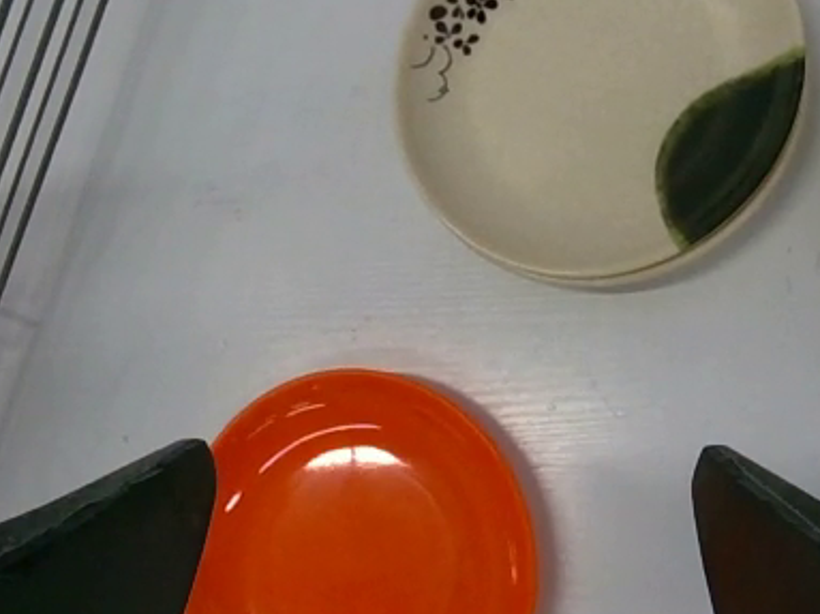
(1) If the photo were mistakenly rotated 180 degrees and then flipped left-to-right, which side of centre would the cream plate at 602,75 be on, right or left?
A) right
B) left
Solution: A
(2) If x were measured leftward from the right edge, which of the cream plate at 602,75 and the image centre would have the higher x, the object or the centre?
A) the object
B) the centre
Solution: B
